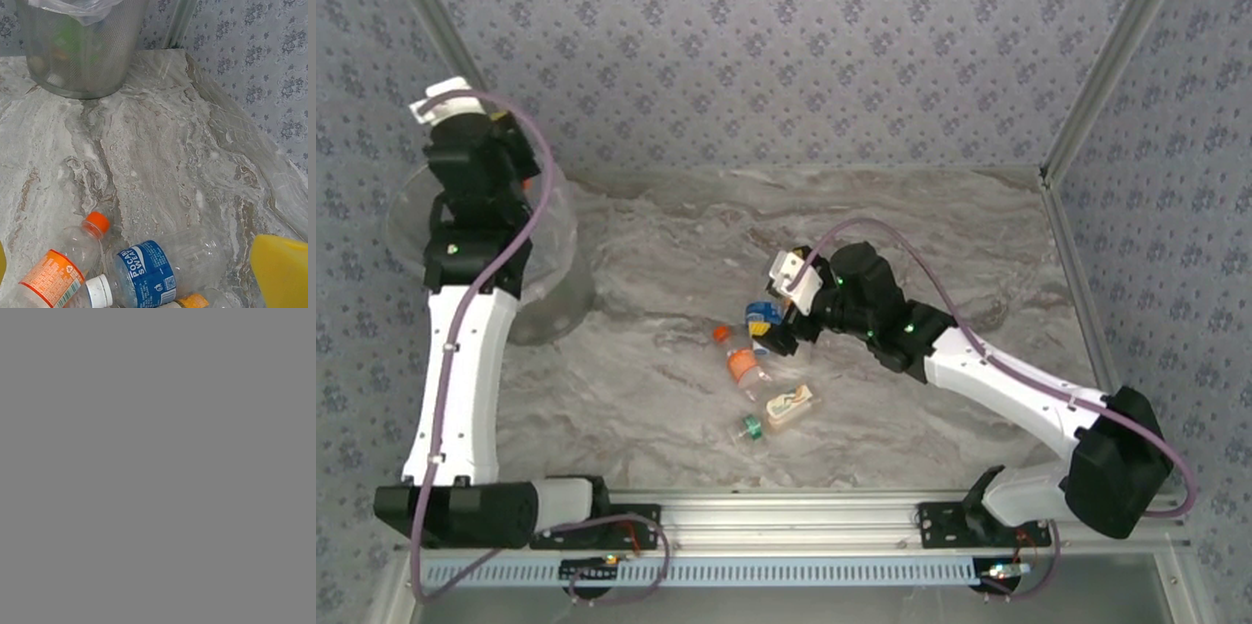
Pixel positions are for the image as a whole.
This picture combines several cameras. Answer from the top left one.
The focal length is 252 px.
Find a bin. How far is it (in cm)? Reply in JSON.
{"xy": [83, 45], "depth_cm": 40.3}
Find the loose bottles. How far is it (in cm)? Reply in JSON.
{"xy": [153, 265], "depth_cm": 26.4}
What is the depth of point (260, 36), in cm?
53.9
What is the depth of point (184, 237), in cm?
31.6
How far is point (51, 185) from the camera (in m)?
0.37
